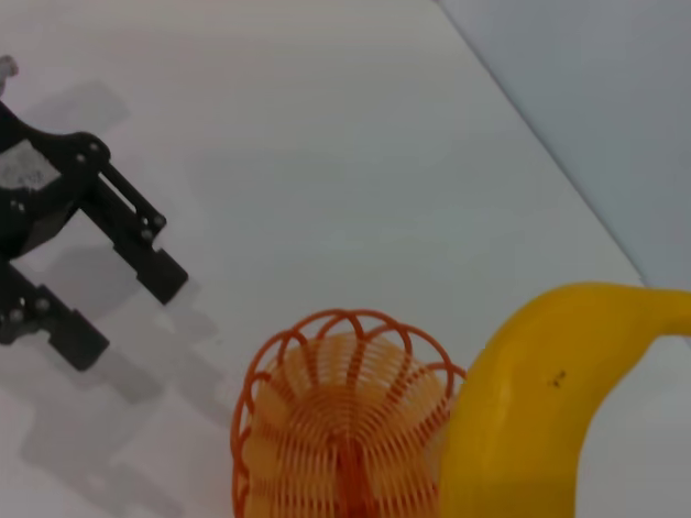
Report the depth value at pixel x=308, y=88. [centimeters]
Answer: Around 51.8cm
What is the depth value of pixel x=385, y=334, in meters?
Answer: Around 0.373m
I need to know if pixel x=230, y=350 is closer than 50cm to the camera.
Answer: Yep
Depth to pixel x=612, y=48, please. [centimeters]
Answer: Around 45.8cm
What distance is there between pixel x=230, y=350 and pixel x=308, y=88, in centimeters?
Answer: Around 24.8cm
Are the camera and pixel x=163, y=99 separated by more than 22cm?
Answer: Yep
